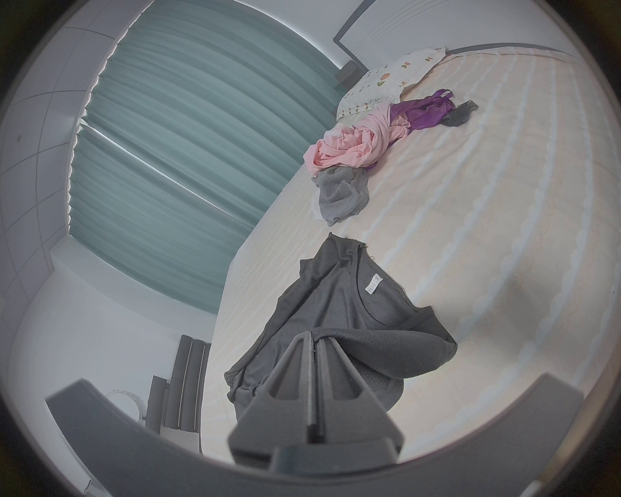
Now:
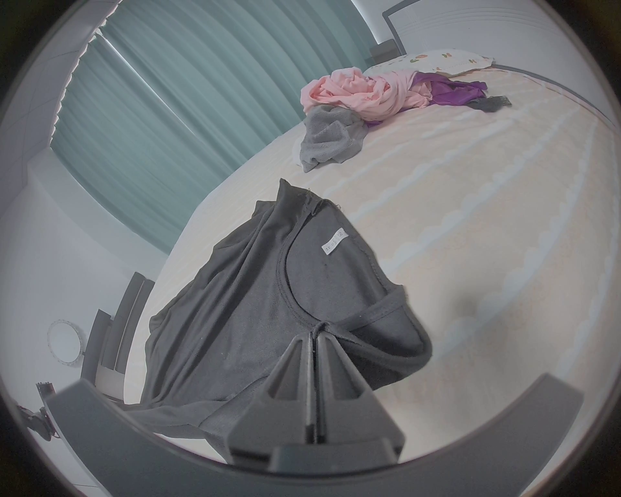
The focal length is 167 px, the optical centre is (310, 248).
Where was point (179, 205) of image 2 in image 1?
[211, 266]
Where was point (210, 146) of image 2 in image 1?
[227, 208]
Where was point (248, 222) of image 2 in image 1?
[302, 281]
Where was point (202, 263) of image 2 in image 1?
[265, 319]
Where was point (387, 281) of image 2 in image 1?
[415, 307]
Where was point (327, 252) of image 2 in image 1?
[370, 292]
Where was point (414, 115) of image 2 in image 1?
[401, 149]
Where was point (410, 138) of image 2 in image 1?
[405, 180]
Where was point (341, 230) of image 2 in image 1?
[376, 275]
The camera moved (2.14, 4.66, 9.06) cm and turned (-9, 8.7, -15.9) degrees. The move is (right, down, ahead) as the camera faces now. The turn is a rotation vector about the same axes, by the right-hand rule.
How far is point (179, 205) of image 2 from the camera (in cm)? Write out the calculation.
Match in image 1: (211, 266)
Lens distortion: too large to triangulate
Depth ~ 153.4 cm
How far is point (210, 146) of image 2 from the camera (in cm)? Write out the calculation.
Match in image 1: (227, 208)
Lens distortion: too large to triangulate
Depth ~ 118.4 cm
